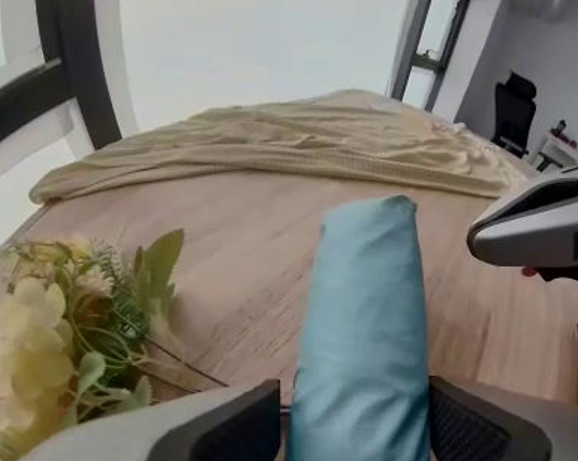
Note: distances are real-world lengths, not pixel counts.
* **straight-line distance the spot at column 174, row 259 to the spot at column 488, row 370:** 9in
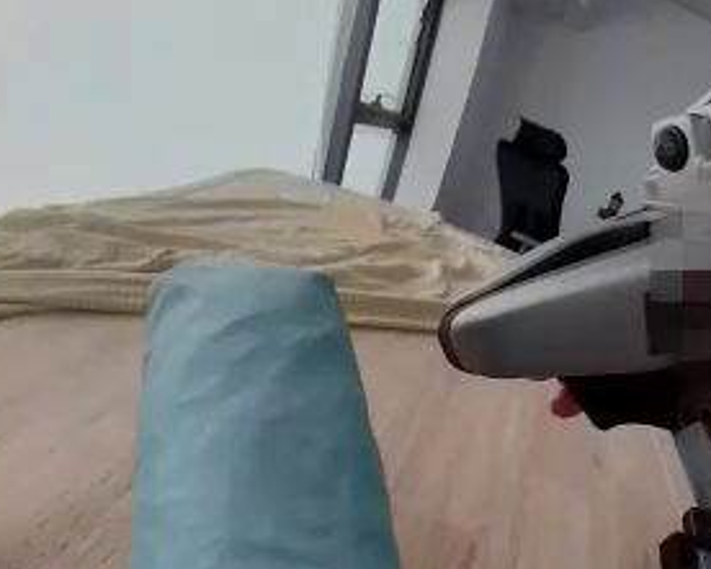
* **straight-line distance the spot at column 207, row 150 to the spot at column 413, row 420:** 45in
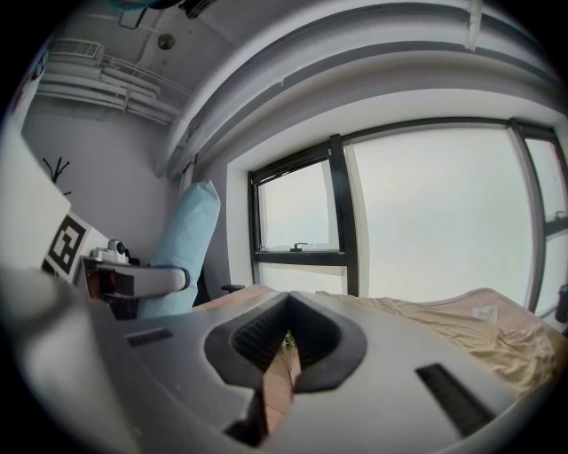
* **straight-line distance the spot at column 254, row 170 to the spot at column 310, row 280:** 48in
